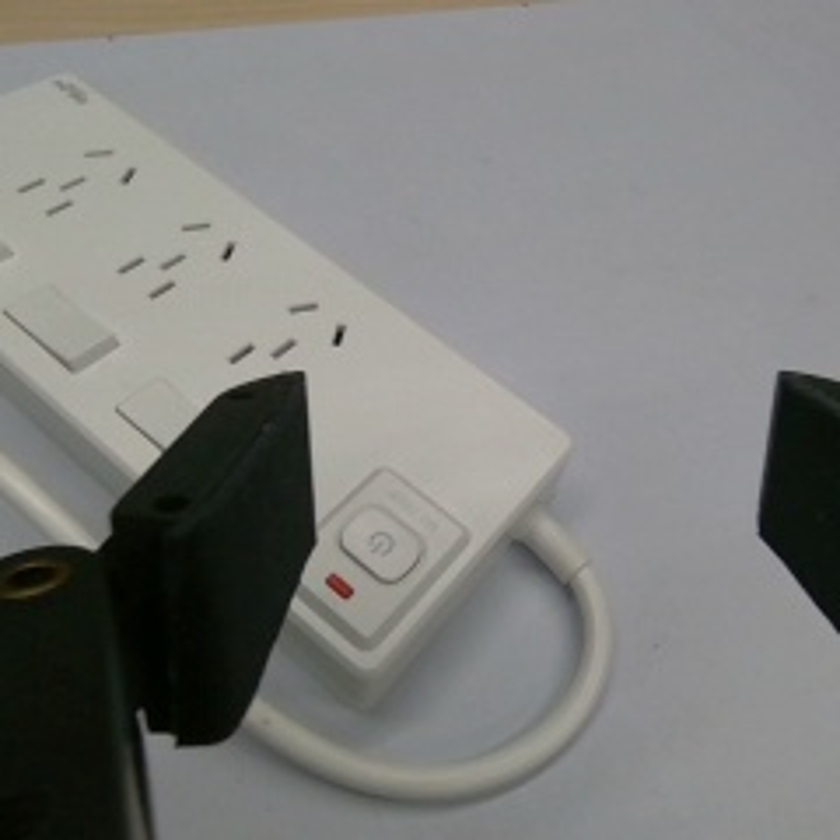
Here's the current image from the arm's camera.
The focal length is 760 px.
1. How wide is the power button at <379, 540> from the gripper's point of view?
around 1.8 cm
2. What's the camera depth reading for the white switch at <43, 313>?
around 19.8 cm
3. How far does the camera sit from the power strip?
around 20.8 cm
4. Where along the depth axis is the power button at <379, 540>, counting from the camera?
around 17.8 cm
